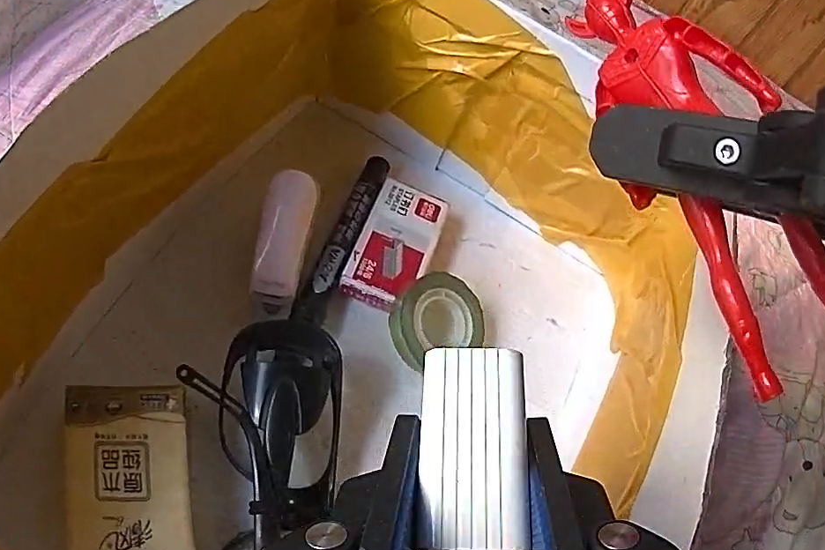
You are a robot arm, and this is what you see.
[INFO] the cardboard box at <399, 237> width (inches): 1.4
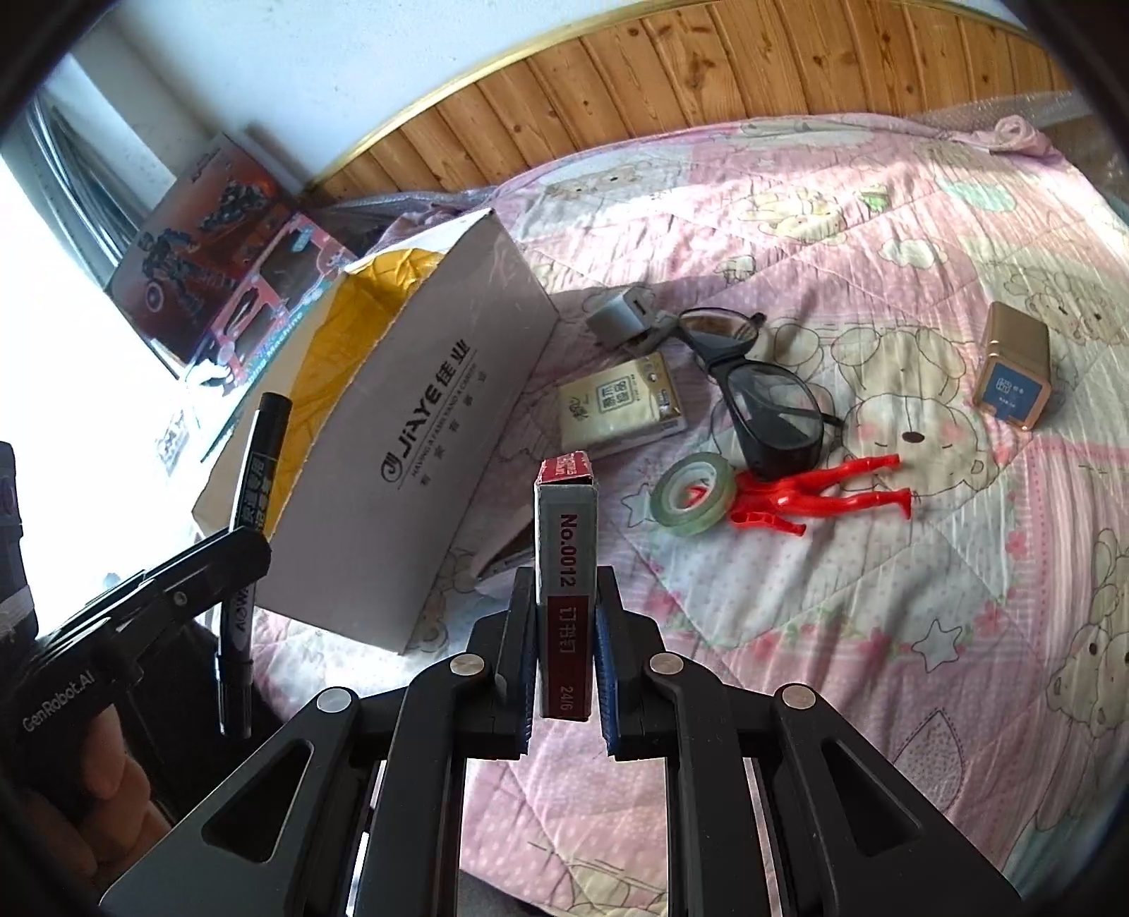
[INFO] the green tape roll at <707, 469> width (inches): 1.8
